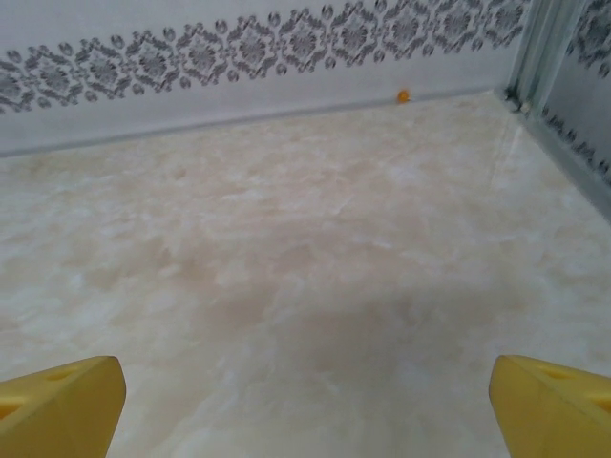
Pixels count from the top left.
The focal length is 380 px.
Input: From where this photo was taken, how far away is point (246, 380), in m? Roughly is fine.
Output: 0.24
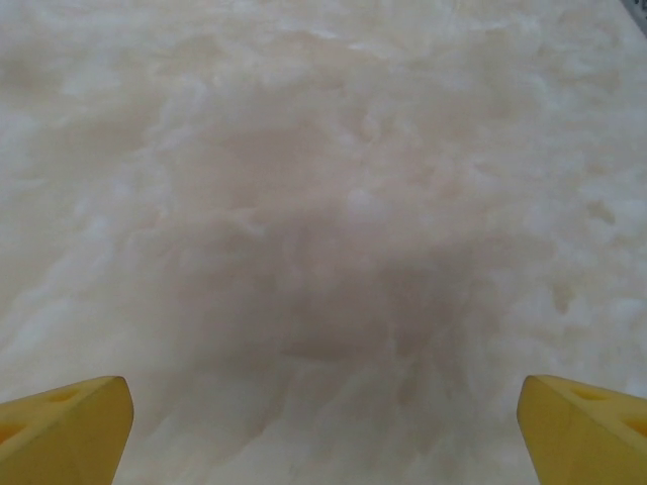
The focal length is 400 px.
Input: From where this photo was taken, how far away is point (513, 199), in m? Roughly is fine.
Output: 0.18
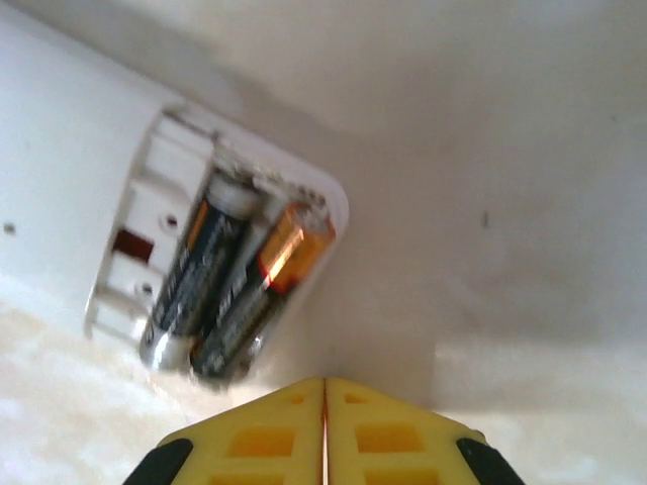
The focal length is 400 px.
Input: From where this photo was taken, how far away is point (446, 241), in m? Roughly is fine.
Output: 0.08
